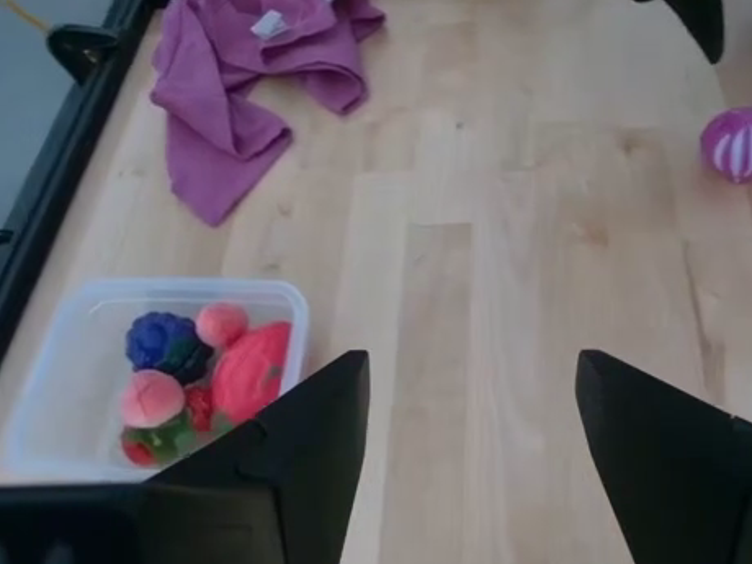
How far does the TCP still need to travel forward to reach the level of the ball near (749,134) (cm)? 24.1 cm
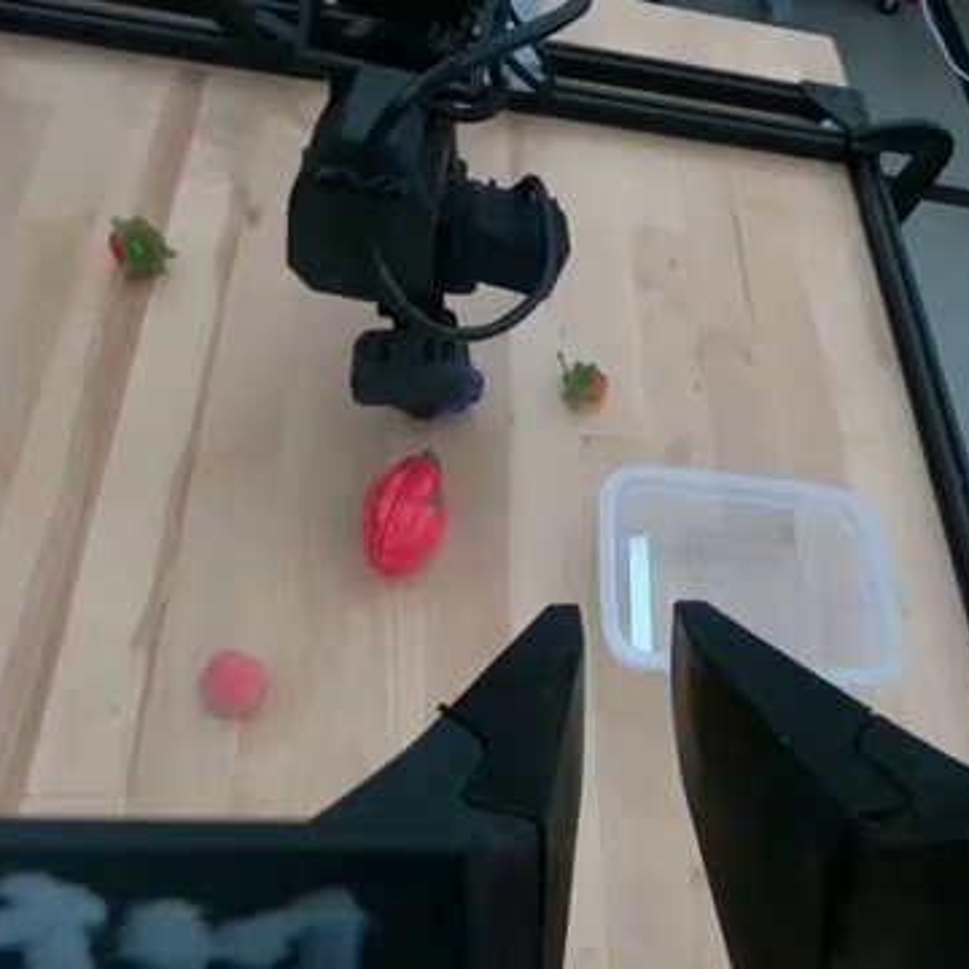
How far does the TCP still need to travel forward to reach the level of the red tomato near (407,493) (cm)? 35.1 cm
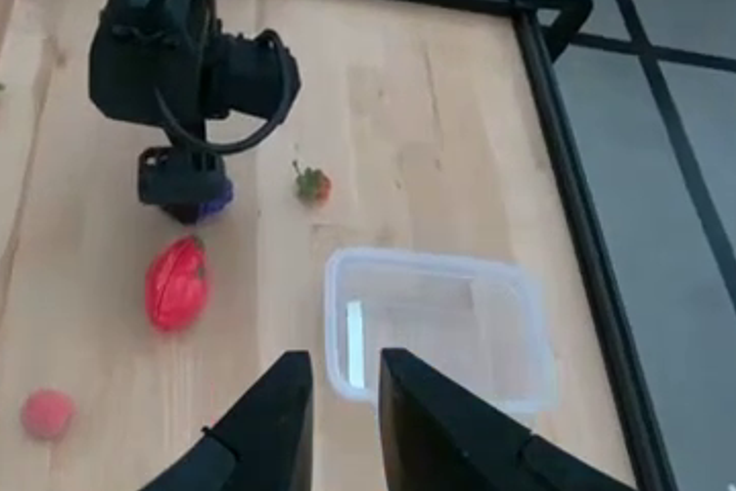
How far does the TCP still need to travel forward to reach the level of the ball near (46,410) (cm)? 28.6 cm
